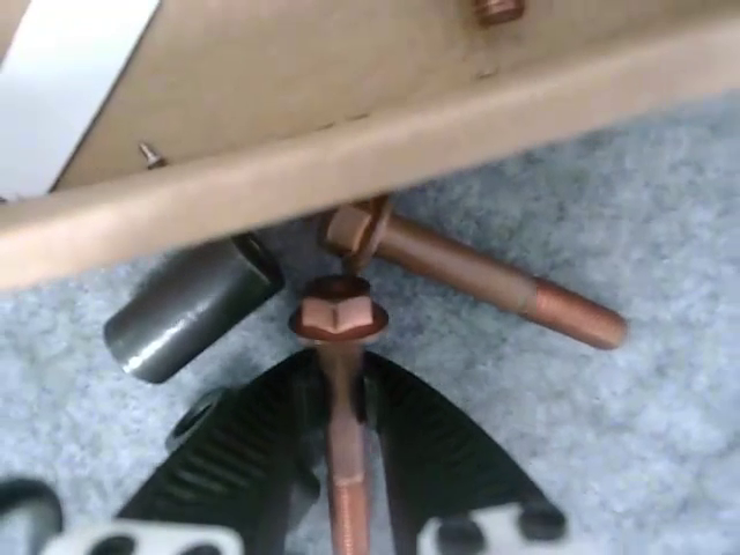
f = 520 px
- depth to the cardboard box at pixel (x=348, y=162): 1.8in
- estimated 3D distance, the dark sleeve at pixel (x=191, y=305) to the copper bolt at pixel (x=343, y=444): 1.8in
- the spot at pixel (x=56, y=156) ↔ the cardboard box at pixel (x=348, y=162) distance: 3.4in
- camera range to the copper bolt at pixel (x=343, y=444): 4.5in
- the spot at pixel (x=737, y=232) vs the dark sleeve at pixel (x=191, y=305) depth delta: 0.8in
- Euclidean the spot at pixel (x=737, y=232)–the spot at pixel (x=569, y=458): 2.7in
